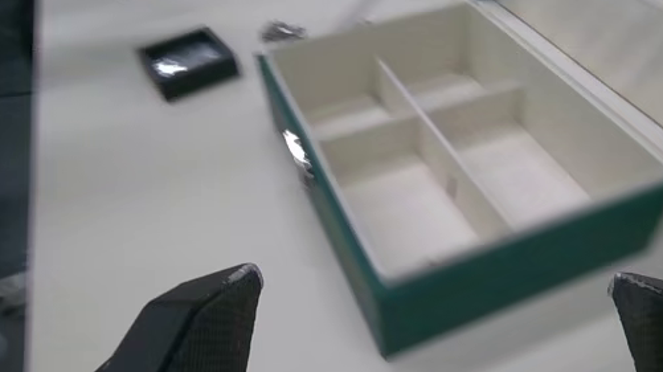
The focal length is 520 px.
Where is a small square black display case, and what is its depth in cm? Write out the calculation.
Pixel: (195, 60)
Opposite edges: (149, 76), (228, 48)
Apparent size = sqrt((228 - 149)^2 + (76 - 48)^2) = 84 px
Real size: about 6.8 cm
Distance = focal length * real size / apparent size = 520 * 6.8 / 84 = 42.1 cm
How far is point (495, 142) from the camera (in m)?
0.35
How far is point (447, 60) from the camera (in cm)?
40.0
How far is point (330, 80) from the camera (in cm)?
37.5
